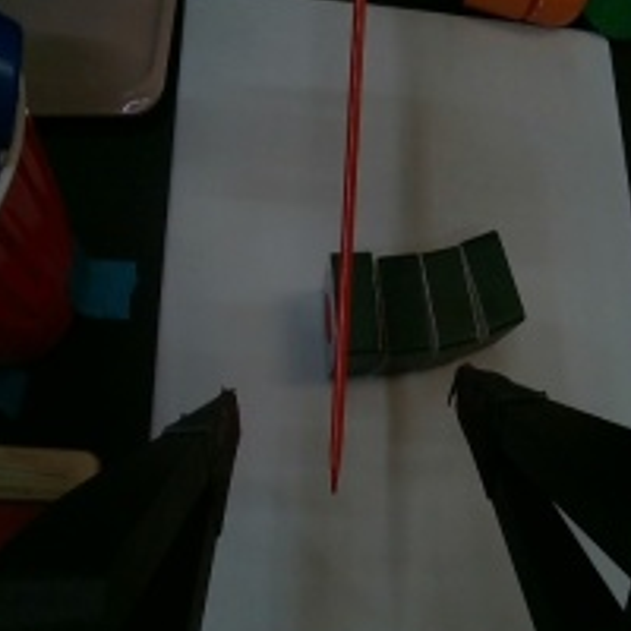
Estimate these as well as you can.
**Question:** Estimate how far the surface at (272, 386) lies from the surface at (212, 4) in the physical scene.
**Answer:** Around 204 millimeters.

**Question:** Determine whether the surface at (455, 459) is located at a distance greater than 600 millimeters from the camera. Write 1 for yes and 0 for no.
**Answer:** 0

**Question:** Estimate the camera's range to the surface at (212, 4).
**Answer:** Around 335 millimeters.

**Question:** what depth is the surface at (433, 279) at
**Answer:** Around 255 millimeters.

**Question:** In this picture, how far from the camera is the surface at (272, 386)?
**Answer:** Around 274 millimeters.

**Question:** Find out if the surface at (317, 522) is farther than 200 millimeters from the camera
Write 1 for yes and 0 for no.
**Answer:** 1

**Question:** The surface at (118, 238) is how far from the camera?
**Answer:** Around 292 millimeters.

